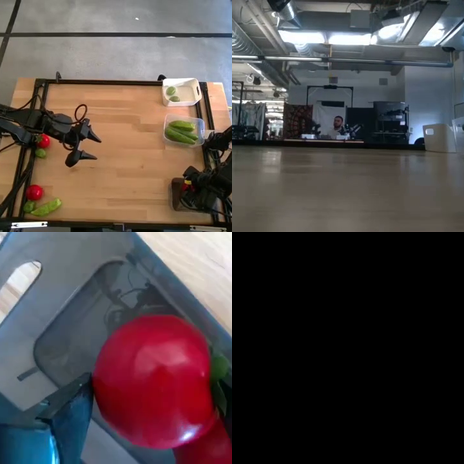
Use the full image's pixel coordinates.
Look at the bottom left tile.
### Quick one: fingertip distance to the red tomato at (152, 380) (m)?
0.023

